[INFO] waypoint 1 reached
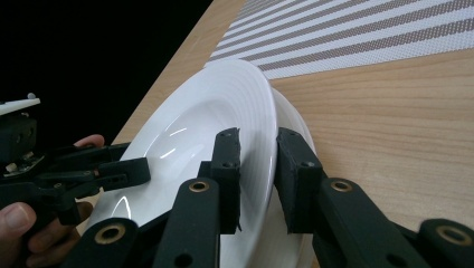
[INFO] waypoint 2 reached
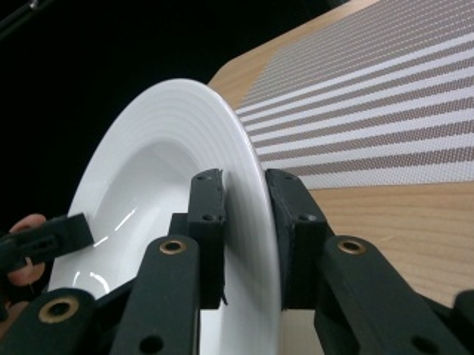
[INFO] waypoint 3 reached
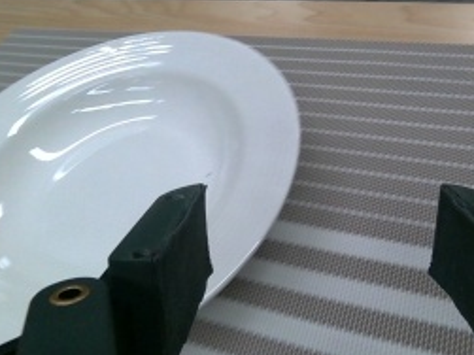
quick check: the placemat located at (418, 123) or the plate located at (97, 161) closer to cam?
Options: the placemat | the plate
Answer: the placemat
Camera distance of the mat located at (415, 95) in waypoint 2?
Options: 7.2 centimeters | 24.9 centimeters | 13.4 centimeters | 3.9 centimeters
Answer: 24.9 centimeters
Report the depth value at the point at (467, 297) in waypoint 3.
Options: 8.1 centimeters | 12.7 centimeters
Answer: 8.1 centimeters
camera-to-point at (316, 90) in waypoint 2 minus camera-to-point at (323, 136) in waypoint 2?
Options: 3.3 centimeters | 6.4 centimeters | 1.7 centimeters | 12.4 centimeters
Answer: 6.4 centimeters
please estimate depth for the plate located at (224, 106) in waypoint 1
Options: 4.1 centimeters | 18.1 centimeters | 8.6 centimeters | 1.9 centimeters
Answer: 18.1 centimeters
